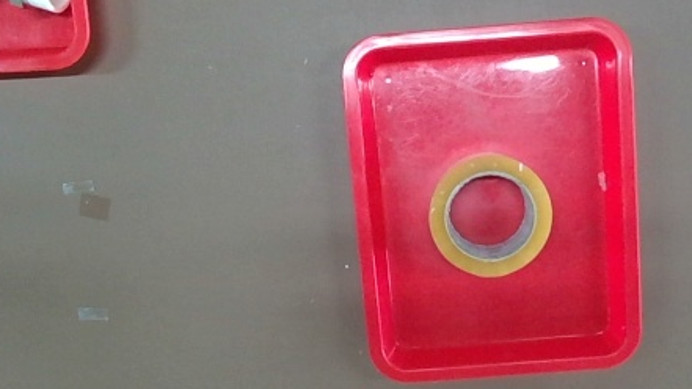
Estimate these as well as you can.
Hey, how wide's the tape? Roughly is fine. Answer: 11 centimeters.
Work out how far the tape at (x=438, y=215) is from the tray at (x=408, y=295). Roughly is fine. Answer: 11 centimeters.
